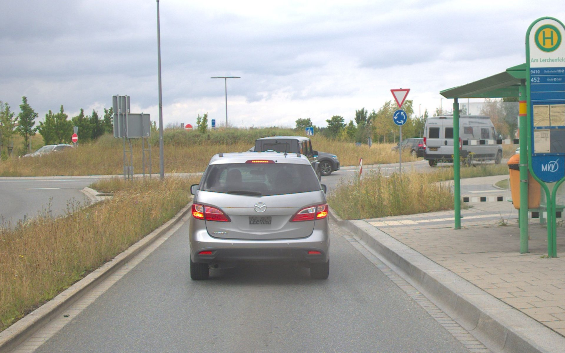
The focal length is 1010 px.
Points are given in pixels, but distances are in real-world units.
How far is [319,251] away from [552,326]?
13.6 feet

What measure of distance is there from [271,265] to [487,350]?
4.48 meters

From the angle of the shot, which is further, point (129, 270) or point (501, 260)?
point (129, 270)

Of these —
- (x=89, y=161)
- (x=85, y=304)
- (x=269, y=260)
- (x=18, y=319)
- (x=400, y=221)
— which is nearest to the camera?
(x=18, y=319)

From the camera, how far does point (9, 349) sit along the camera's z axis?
761 cm

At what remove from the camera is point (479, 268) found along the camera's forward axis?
1217 centimetres

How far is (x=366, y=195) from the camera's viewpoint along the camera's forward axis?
80.9 feet

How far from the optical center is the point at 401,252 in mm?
14747

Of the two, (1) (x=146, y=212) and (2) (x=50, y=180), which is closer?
(1) (x=146, y=212)

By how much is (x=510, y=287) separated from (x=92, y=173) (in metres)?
39.2

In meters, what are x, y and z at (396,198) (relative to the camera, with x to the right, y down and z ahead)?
(2.67, 0.58, 23.14)

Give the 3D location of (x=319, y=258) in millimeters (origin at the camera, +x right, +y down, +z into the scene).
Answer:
(445, 979, 11635)

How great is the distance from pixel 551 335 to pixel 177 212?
54.4ft

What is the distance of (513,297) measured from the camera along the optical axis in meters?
9.67

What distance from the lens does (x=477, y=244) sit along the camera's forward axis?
1494 centimetres

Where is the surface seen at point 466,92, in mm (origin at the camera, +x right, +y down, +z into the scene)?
(3033, -1299, 16431)

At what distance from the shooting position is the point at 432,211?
75.7ft

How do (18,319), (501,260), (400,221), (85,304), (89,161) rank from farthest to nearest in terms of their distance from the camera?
1. (89,161)
2. (400,221)
3. (501,260)
4. (85,304)
5. (18,319)

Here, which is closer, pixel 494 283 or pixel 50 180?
pixel 494 283

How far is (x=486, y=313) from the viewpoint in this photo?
29.5ft

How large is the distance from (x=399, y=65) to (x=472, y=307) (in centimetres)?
2868

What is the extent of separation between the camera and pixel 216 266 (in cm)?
1183

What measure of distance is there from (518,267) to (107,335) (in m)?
5.37
